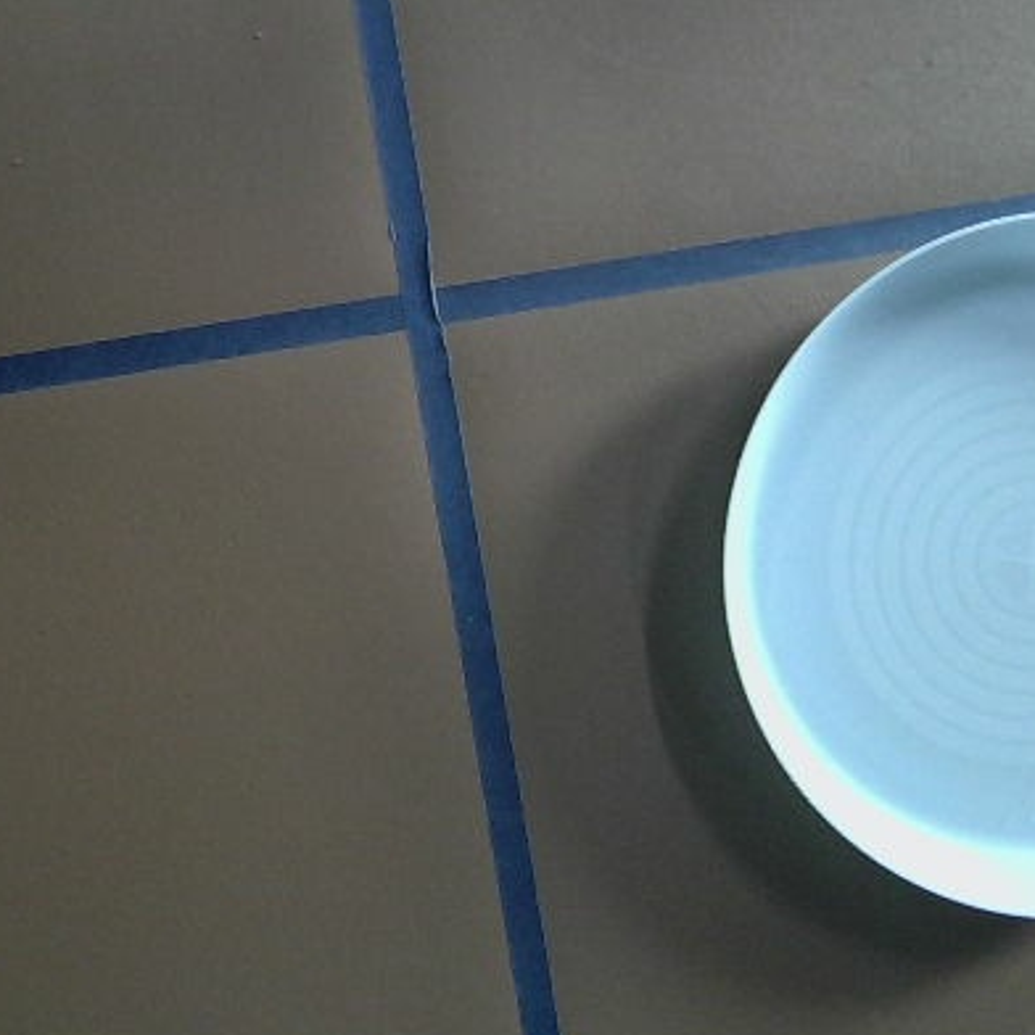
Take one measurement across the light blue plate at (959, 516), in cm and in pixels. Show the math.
Physical size ≈ 18.0 cm
Edges: (958, 233), (958, 899)
Size in the image = 899 − 233 = 666 px
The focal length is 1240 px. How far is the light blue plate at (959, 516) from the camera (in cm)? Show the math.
Distance from the camera = focal length × physical size / size in the image = 1240 × 18.0 / 666 = 33.5 cm
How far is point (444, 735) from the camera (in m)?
0.335
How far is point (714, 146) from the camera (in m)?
0.333
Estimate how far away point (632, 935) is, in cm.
33.9
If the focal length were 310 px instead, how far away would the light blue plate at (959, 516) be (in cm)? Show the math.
Distance from the camera = focal length × physical size / size in the image = 310 × 18.0 / 666 = 8.4 cm
